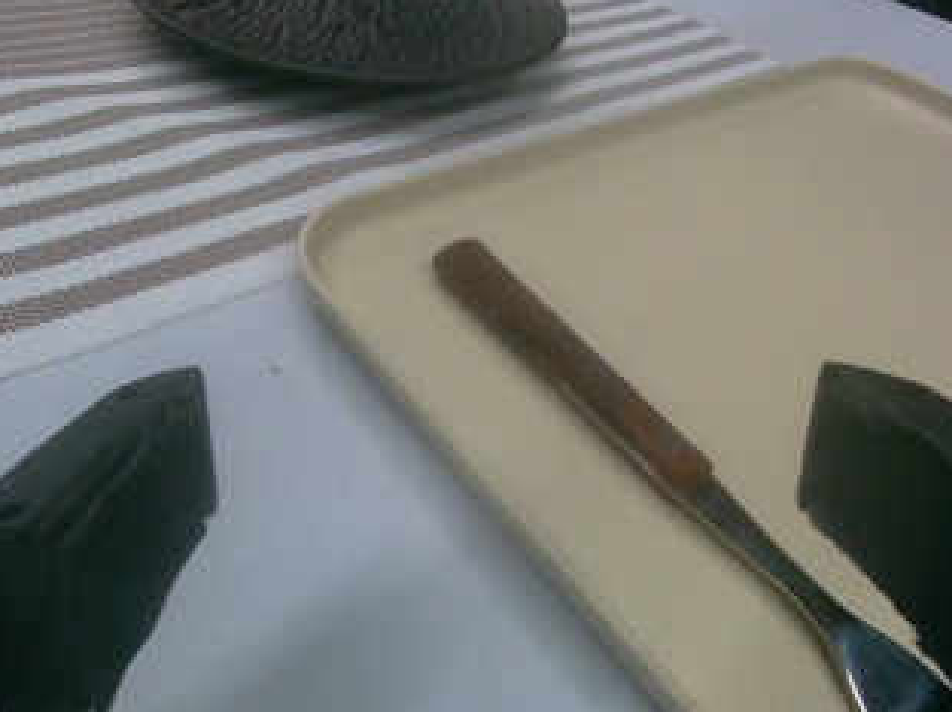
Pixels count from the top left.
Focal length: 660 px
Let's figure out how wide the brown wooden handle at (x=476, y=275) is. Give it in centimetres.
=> 1.3 centimetres
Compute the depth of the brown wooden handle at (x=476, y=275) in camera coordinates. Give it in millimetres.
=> 196 millimetres
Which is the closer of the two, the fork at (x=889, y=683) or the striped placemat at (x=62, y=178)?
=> the fork
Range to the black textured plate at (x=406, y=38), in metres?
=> 0.315 metres
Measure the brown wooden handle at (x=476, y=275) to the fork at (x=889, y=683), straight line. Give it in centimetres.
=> 13.7 centimetres
